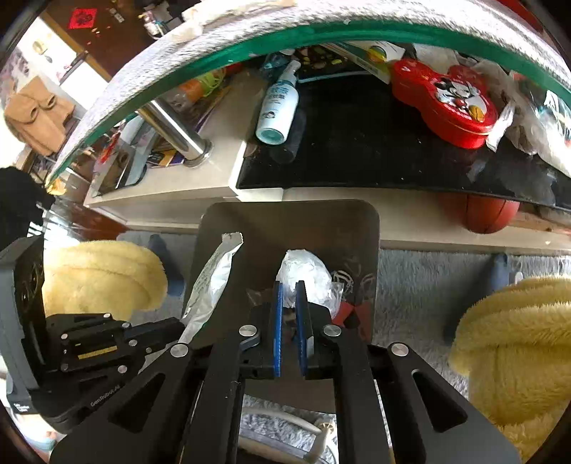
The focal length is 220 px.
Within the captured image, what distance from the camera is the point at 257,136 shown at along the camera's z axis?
250mm

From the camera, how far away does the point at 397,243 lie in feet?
1.120

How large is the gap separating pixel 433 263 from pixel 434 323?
4.46 inches

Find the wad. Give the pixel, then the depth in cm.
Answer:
(303, 271), 13.2 cm

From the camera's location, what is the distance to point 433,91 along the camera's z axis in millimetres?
167

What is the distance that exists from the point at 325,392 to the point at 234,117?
0.365m

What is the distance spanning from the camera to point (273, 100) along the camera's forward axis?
239mm

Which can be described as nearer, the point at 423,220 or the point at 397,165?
the point at 397,165

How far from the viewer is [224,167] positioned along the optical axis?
0.268 m

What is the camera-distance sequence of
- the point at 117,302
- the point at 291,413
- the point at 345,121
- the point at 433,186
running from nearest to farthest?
the point at 433,186, the point at 345,121, the point at 117,302, the point at 291,413

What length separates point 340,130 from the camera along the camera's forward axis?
240 mm

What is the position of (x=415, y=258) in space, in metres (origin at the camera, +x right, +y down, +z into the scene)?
(0.242, 0.044, 0.355)

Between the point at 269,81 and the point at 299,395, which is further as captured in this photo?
the point at 269,81

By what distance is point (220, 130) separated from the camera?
0.978 feet

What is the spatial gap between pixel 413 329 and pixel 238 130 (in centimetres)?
43.6

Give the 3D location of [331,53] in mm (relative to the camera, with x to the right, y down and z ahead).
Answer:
(69, -271, 241)

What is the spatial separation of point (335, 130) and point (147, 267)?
419 mm

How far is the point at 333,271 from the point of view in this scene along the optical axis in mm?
175
